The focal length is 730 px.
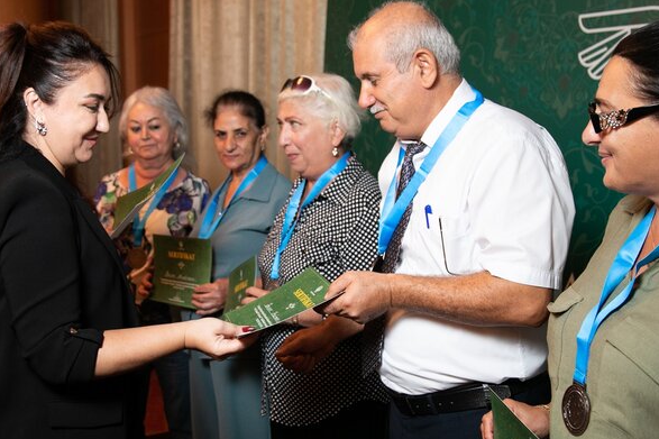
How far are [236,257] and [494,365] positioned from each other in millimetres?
1282

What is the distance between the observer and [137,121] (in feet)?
10.7

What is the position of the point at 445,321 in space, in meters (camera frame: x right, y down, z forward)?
(0.27, 0.24, 1.73)

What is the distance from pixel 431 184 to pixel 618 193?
60 centimetres

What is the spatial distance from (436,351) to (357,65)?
2.42 feet

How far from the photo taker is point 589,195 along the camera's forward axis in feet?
6.92

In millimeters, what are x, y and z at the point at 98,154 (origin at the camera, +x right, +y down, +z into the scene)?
(-2446, -689, 7613)

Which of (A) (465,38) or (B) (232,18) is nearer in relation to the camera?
(A) (465,38)

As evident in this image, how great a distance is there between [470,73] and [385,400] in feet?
3.85

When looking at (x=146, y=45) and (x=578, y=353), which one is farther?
(x=146, y=45)

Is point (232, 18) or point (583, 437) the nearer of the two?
point (583, 437)

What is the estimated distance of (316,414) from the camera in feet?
7.43

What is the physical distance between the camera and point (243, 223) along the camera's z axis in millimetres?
2750

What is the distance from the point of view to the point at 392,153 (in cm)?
217

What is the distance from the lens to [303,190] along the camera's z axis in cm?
246

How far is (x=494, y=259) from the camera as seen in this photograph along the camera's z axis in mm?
1593

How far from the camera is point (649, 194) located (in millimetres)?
1272

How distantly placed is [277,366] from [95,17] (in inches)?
245

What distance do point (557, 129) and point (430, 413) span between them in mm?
964

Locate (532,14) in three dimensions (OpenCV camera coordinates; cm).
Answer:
(64, -64, 233)

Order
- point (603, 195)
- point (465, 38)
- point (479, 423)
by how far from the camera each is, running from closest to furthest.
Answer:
point (479, 423)
point (603, 195)
point (465, 38)

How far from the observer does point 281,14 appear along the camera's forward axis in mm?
4085

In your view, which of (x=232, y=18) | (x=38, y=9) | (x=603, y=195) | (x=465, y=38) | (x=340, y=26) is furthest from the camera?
(x=38, y=9)
